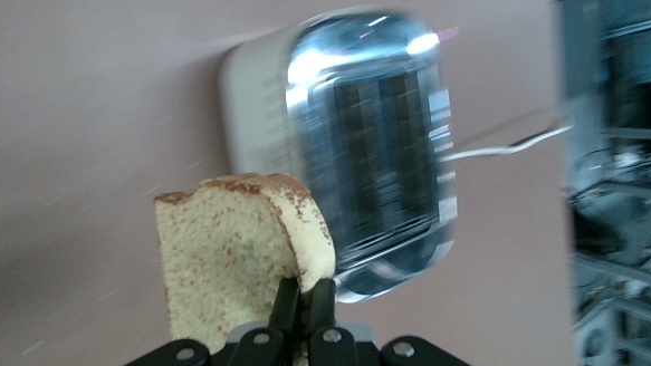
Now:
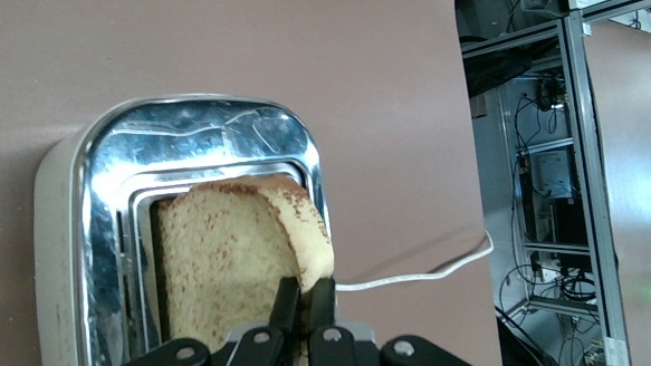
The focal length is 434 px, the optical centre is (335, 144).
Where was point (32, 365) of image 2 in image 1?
hidden
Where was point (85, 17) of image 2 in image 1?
out of view
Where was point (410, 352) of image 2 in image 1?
on the gripper
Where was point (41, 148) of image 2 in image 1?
[220, 54]
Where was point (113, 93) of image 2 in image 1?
[256, 9]
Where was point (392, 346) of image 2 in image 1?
on the gripper
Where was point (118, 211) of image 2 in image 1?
[308, 95]
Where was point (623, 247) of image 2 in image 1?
out of view
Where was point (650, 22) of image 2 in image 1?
out of view
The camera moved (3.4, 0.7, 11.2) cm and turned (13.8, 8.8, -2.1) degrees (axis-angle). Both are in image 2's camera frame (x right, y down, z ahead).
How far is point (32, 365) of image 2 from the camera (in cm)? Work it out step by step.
Same point in image 1: hidden, so can't triangulate
Depth by eye ~ 32.0 cm
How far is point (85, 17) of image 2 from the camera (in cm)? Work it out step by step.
Same point in image 1: out of view, so can't triangulate
Depth by eye ~ 36.9 cm
